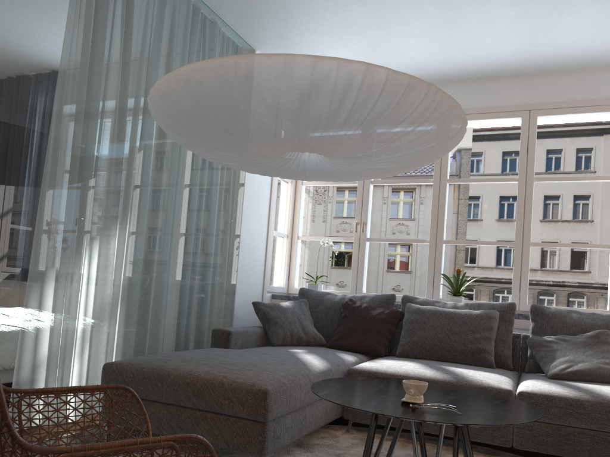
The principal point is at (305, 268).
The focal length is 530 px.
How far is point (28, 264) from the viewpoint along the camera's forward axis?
249 centimetres

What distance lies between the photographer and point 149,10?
10.3 ft

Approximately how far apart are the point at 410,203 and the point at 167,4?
196 ft

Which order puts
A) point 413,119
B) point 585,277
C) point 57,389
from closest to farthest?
1. point 57,389
2. point 413,119
3. point 585,277

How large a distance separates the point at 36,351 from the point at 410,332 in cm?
236

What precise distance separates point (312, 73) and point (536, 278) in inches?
2274

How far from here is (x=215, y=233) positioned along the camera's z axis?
12.8ft

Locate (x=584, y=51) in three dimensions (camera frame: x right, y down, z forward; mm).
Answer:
(2078, -1614, 3922)

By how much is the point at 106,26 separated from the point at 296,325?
228 centimetres

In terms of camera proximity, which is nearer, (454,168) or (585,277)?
(585,277)

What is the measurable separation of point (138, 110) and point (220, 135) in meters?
1.15

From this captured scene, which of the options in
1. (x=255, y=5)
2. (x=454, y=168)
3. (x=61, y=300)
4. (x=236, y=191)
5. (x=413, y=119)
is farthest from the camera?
(x=454, y=168)

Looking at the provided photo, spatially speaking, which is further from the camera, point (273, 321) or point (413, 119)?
point (273, 321)

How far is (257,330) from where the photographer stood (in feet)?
12.5

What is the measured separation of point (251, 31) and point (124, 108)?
57.8 inches

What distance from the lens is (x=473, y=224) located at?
5853 cm

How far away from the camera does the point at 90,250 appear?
111 inches

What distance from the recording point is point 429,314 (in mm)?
3757

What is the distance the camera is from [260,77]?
184 centimetres

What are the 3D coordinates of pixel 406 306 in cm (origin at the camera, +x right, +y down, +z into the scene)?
(75, 29, 390)

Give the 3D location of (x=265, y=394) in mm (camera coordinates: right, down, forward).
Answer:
(-171, 553, 2307)

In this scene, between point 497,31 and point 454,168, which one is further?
point 454,168

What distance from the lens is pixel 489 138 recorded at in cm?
5788
